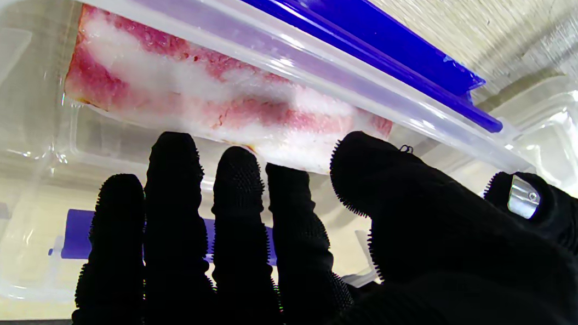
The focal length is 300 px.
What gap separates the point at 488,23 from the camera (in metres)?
0.154

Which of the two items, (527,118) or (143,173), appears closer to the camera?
(143,173)

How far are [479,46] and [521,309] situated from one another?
15.5 centimetres

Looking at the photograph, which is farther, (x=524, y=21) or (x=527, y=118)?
(x=527, y=118)

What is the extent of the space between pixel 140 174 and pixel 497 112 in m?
0.231

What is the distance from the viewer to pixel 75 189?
165 millimetres

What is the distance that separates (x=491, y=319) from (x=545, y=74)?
8.24 inches

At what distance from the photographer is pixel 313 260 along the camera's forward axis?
107mm

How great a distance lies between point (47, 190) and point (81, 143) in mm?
48

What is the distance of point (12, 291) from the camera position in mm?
103

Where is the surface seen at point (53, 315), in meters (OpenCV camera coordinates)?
(-0.257, 0.168, 0.303)

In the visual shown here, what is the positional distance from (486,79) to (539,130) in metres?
0.075

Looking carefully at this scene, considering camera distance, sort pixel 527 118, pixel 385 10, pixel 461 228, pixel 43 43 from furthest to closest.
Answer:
1. pixel 527 118
2. pixel 385 10
3. pixel 43 43
4. pixel 461 228

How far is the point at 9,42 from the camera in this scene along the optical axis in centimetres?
10.0

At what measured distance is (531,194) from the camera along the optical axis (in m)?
0.123

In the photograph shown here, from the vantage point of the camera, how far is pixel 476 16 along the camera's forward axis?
0.149 meters

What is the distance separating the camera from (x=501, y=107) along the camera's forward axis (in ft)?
0.683

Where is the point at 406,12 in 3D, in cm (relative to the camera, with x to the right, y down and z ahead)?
(5.2, -6.6, 13.7)

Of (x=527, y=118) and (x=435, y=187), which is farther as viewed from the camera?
(x=527, y=118)

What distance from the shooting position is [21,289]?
0.342 ft

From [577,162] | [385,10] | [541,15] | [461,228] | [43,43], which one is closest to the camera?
[461,228]

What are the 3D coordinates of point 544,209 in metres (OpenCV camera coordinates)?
(0.095, 0.017, 0.121)

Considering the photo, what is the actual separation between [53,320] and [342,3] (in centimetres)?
42.5
